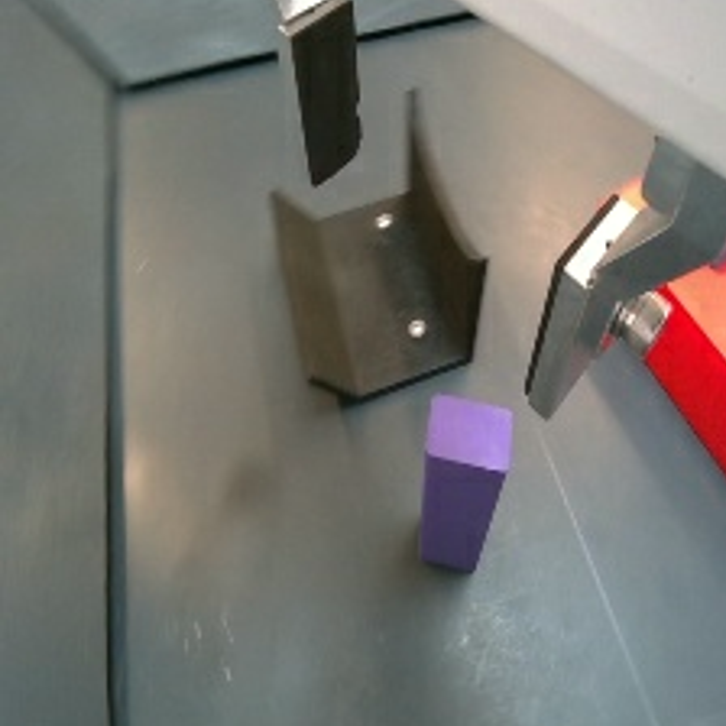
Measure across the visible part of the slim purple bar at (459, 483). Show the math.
Actual size ~ 3.0 cm
Edge pixels: (425, 479), (499, 489)
Size in the image = sqrt((499 - 425)**2 + (489 - 479)**2) = 75 px
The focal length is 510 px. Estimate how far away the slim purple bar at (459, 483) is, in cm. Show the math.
Distance = focal length * actual size / size in the image = 510 * 3.0 / 75 = 20.4 cm
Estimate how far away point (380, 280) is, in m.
0.352
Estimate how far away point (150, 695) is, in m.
0.248
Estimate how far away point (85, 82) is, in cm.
42.7
